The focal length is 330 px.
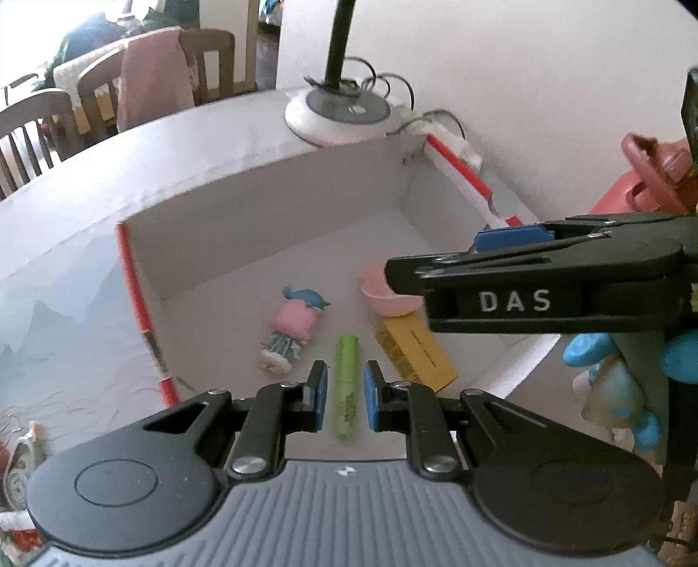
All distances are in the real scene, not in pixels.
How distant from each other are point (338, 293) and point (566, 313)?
0.738 feet

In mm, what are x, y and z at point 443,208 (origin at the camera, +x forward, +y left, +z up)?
(299, -94, 79)

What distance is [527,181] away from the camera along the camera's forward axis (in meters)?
0.457

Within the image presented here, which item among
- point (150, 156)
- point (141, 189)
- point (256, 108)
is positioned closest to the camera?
point (141, 189)

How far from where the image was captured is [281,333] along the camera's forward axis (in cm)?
24.7

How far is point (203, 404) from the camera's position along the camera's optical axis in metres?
0.084

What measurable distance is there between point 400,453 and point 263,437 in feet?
0.644

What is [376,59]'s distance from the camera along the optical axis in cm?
57.1

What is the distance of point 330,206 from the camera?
291mm

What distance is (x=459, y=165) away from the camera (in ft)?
0.852

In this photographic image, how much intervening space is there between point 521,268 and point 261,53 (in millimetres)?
2978

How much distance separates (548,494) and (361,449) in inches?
7.98

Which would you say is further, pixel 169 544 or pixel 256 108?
pixel 256 108

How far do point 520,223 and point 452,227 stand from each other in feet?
0.249

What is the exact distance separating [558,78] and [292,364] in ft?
1.654

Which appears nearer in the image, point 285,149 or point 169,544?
point 169,544

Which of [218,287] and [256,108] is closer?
[218,287]

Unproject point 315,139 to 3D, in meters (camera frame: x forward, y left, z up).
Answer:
(0.397, 0.040, 0.199)

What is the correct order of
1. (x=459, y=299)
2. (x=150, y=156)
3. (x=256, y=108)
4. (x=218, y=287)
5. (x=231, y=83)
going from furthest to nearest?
1. (x=231, y=83)
2. (x=256, y=108)
3. (x=150, y=156)
4. (x=218, y=287)
5. (x=459, y=299)

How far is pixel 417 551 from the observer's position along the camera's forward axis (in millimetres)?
36

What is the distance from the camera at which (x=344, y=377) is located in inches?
9.57

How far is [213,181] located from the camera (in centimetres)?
19.8

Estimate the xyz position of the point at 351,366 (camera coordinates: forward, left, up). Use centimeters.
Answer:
(24.9, -0.4, -5.8)
